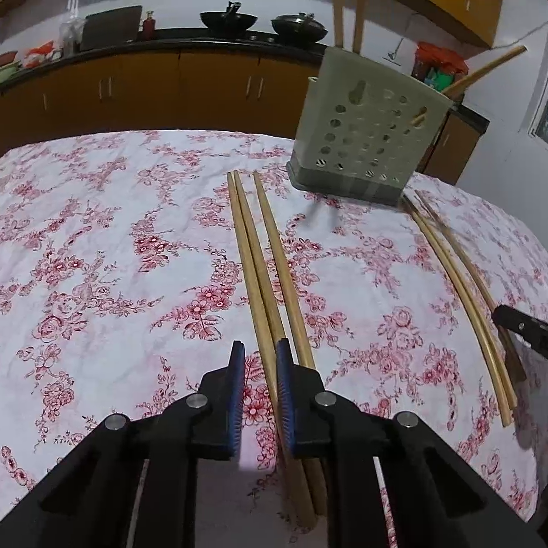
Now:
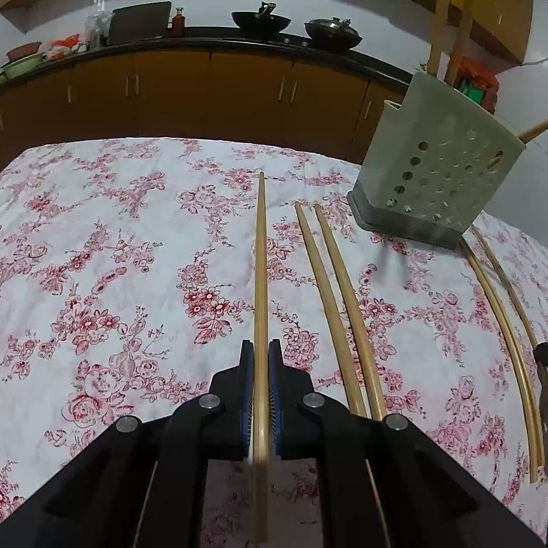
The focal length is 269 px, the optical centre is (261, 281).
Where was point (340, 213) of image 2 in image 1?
[277, 177]
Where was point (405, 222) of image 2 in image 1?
[337, 180]
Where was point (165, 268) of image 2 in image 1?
[121, 225]
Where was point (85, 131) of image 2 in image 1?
[61, 136]
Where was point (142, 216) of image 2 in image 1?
[107, 190]
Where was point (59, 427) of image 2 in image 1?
[29, 345]
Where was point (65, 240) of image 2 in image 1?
[44, 213]
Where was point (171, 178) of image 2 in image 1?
[132, 161]
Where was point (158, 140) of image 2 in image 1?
[124, 133]
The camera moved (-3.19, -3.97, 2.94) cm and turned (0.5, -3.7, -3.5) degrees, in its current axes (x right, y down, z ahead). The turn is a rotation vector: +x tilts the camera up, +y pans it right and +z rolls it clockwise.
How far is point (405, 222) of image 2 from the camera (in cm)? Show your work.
Same point in image 1: (337, 180)
Lens distortion: too large to triangulate
Depth: about 21.3 cm
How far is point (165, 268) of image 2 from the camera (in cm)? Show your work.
Same point in image 1: (121, 225)
Lens distortion: too large to triangulate
Depth: about 15.7 cm
